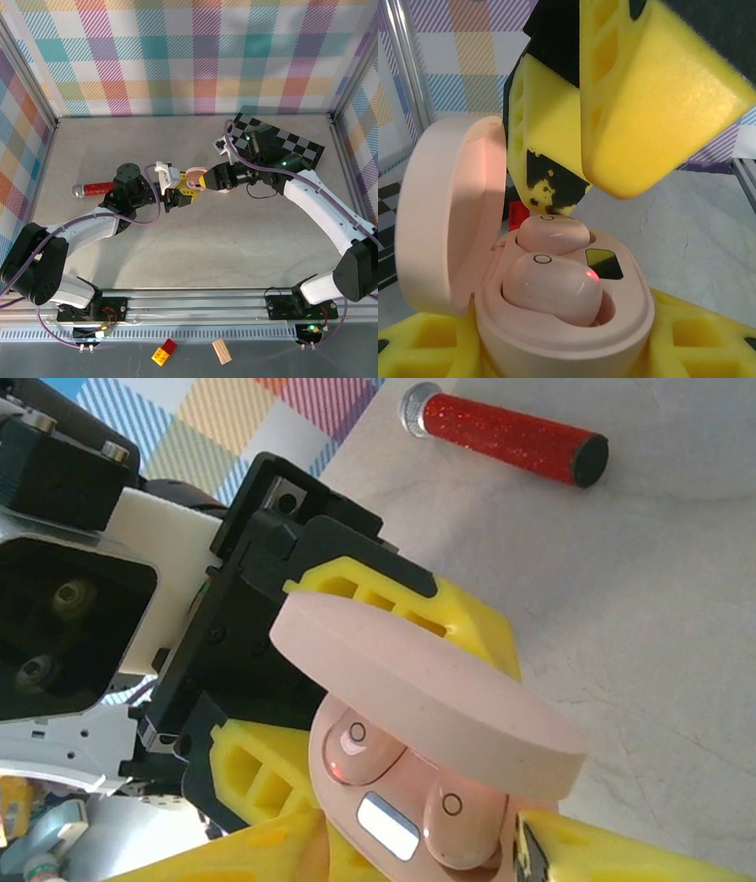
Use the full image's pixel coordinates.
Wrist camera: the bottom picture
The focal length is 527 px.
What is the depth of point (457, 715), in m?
0.07
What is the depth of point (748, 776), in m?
0.27
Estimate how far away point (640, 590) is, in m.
0.34
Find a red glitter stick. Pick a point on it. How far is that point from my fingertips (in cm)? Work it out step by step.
Where the fingertips would meet: pixel (420, 837), depth ≈ 9.3 cm
Red glitter stick: pixel (506, 433), depth ≈ 41.4 cm
Ahead = object depth - fingertip depth = 41.4 - 9.3 = 32.1 cm
Right of the fingertips ≈ 7.3 cm
Down from the fingertips ≈ -19.8 cm
Straight-line distance = √(ahead² + right² + down²) = √(32.1² + 7.3² + (-19.8)²) = 38.4 cm
